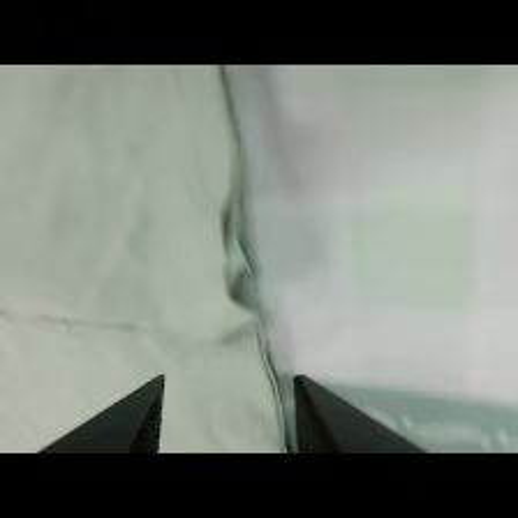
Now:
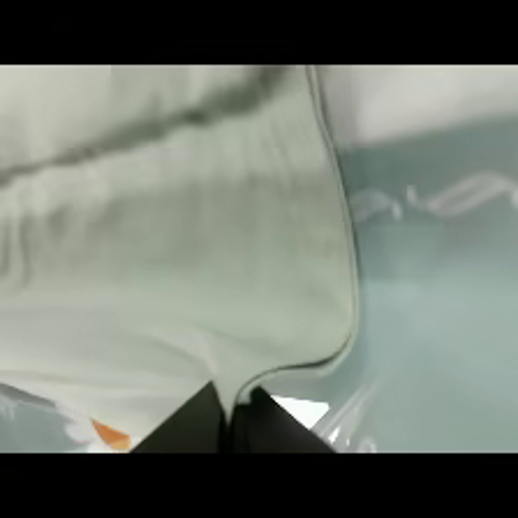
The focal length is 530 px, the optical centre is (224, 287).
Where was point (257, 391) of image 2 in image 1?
on the gripper
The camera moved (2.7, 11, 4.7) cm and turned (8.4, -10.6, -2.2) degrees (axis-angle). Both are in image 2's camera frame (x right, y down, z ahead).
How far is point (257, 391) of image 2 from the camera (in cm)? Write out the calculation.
Same point in image 1: it moves with the camera, so can't triangulate
Depth by eye ≈ 17.6 cm
